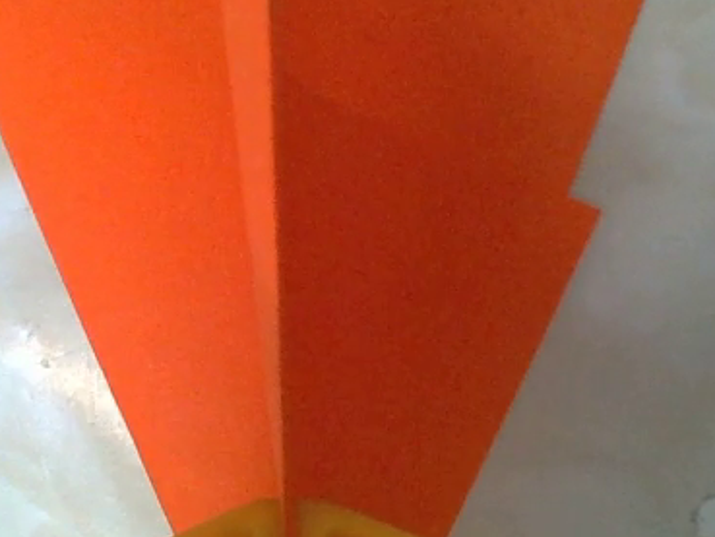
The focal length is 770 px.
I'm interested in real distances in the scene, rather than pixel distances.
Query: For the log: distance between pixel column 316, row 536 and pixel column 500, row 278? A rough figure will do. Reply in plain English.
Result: roughly 40 mm
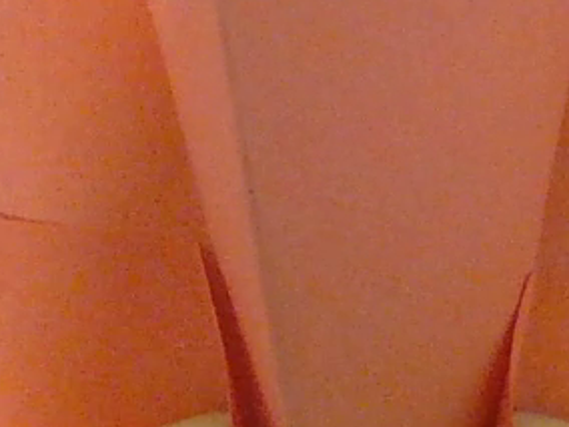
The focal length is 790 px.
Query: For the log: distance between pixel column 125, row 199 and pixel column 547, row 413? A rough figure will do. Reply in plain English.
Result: roughly 51 mm
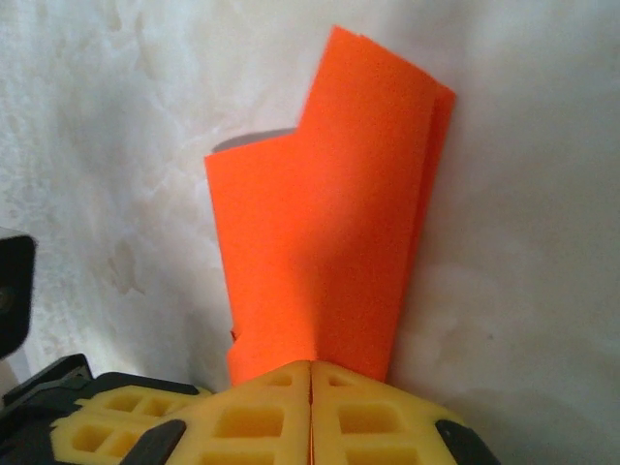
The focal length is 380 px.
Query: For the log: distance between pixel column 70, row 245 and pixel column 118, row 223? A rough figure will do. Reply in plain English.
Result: roughly 103 mm
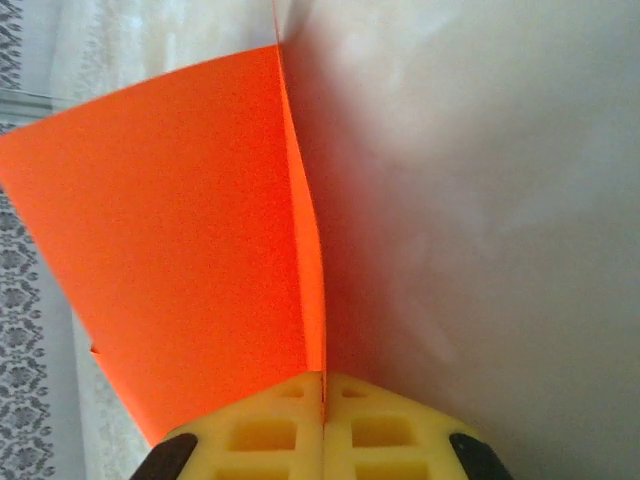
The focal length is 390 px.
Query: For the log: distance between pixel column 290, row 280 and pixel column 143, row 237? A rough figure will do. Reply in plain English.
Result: roughly 41 mm
